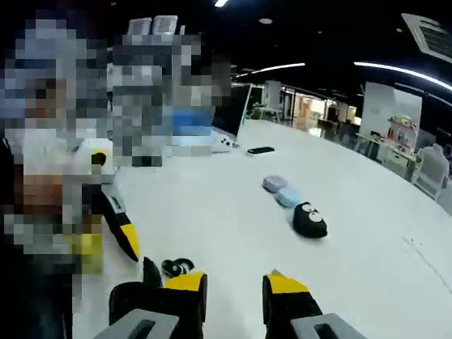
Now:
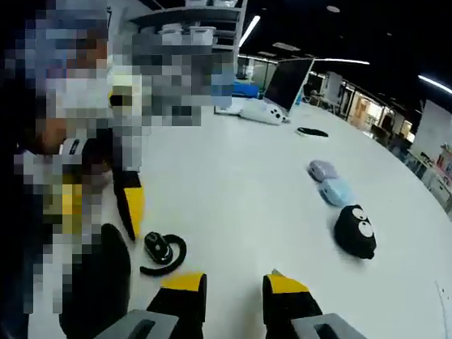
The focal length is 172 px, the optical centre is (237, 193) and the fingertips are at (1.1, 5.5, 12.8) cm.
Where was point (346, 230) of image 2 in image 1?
[301, 221]
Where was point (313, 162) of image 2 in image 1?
[266, 178]
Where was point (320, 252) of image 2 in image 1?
[286, 242]
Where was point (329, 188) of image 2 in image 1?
[281, 195]
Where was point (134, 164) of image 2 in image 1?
[121, 207]
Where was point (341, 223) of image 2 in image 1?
[296, 218]
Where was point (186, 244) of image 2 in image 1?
[192, 262]
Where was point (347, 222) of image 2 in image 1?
[300, 216]
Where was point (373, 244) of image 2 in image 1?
[324, 226]
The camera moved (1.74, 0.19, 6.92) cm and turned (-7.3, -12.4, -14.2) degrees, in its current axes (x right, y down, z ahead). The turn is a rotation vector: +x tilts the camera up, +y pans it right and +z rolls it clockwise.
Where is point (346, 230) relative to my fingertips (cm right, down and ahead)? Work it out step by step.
Same point in image 1: (301, 221)
Lens distortion: too large to triangulate
Depth by eye ≈ 16.0 cm
Right of the camera ≈ 12.0 cm
Down from the camera ≈ 4.0 cm
Offset = (right, down, depth) - fingertips = (12.0, 4.0, 16.0) - (1.1, 5.5, 12.8) = (10.9, -1.5, 3.2) cm
Between the fingers? no
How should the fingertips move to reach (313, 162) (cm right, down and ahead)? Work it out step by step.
Same point in image 1: (266, 178)
Lens distortion: small
With the camera's turn undone = (266, 178) rotated by (7.3, 12.4, 14.2) degrees = (313, 167)
Disparity in y = 167 - 162 = 5 px, too small to triangulate
Depth by eye ≈ 27.8 cm
Right of the camera ≈ 13.4 cm
Down from the camera ≈ -5.6 cm
Offset = (right, down, depth) - fingertips = (13.4, -5.6, 27.8) - (1.1, 5.5, 12.8) = (12.3, -11.1, 15.0) cm
Between the fingers? no
